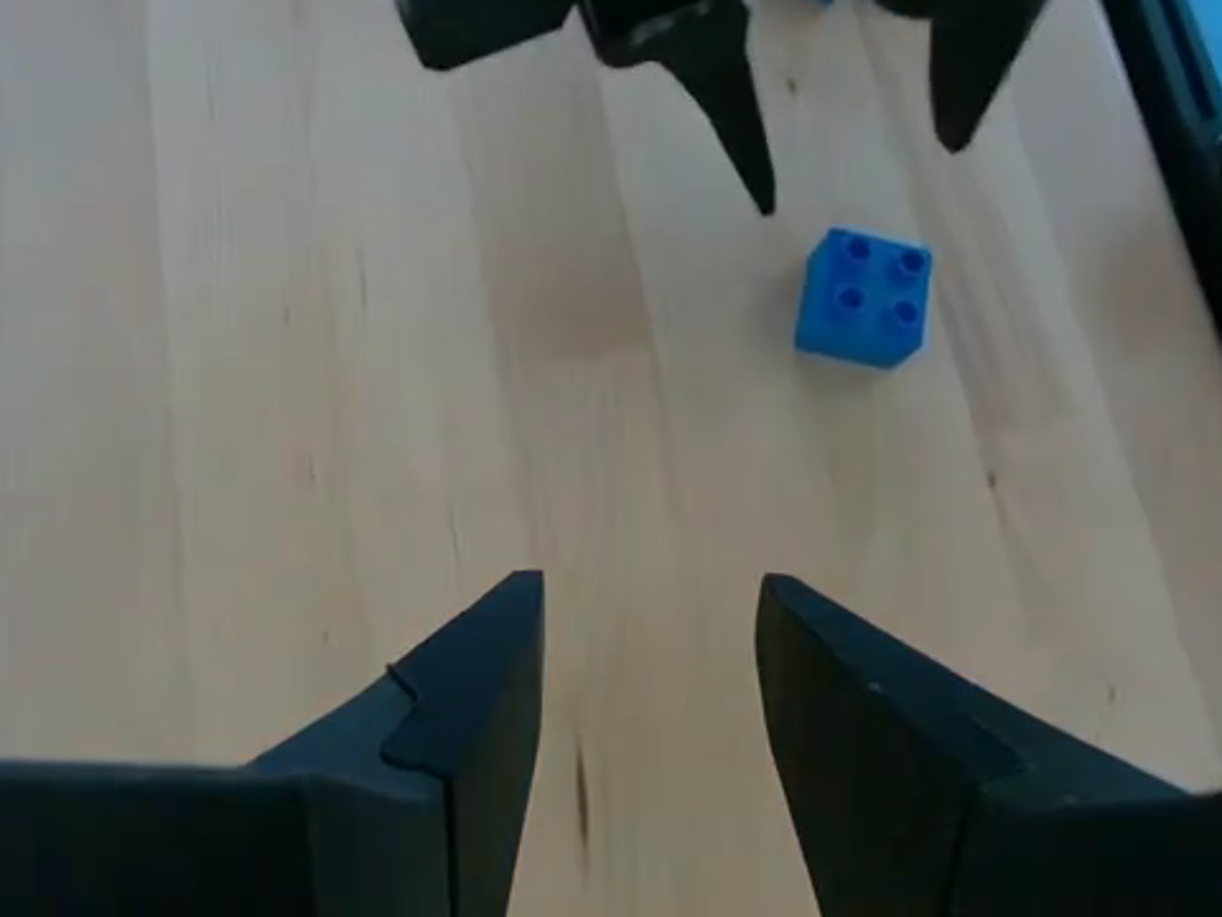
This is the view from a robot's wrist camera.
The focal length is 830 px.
(1) Planning a pinch grasp: is the blue block near <864, 296> narrower than the 0.02 m finger gap? Answer yes or no.
Solution: no
(2) What depth does the camera see the blue block near <864, 296> at, in m? A rough figure will do.
Solution: 0.24
